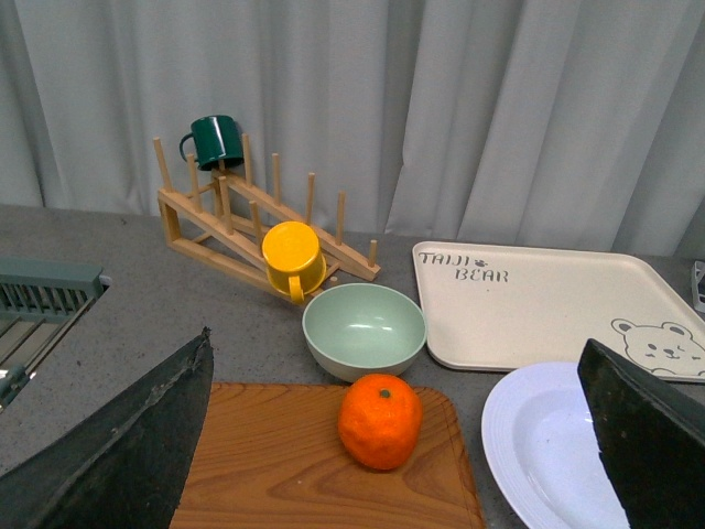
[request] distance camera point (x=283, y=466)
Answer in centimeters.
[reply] Roughly 38.2 cm.
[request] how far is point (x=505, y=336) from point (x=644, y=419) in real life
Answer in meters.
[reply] It comes to 0.504 m.
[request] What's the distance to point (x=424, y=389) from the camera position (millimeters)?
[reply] Around 464 mm.
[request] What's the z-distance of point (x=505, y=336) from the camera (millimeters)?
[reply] Roughly 558 mm from the viewpoint.
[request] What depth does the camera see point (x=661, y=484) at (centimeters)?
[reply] Around 7.5 cm.
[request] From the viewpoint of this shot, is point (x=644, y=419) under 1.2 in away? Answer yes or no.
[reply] no
